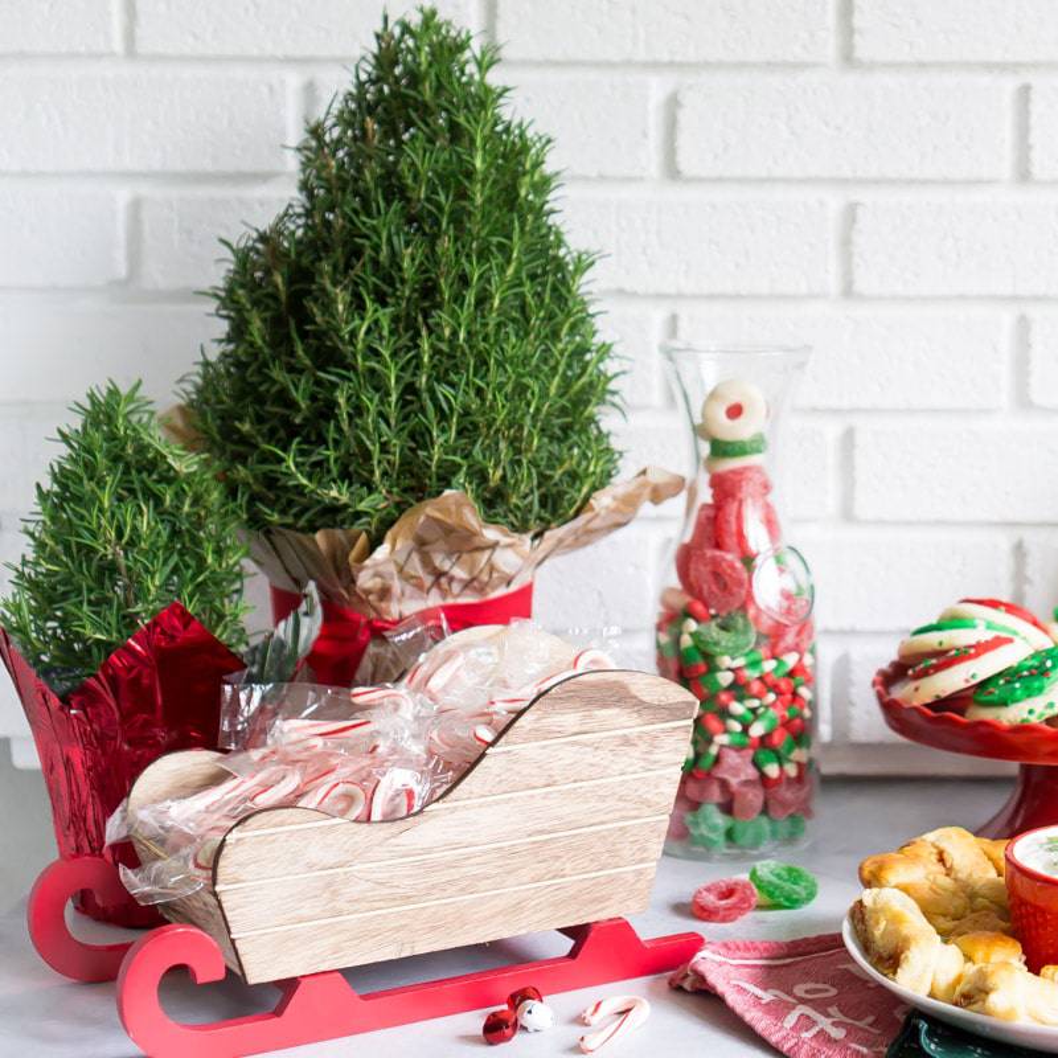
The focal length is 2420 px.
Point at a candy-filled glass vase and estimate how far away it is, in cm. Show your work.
Pixel: (741, 611)
Edges: (732, 349), (746, 853)
Apparent size = √((746 - 732)² + (853 - 349)²) = 504 px
Real size ≈ 26.8 cm
Distance = focal length × real size / apparent size = 2420 × 26.8 / 504 = 128.7 cm
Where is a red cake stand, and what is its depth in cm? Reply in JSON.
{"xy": [1053, 754], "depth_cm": 122.3}
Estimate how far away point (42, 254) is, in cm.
139.8
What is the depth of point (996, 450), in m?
1.441
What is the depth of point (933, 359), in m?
1.432
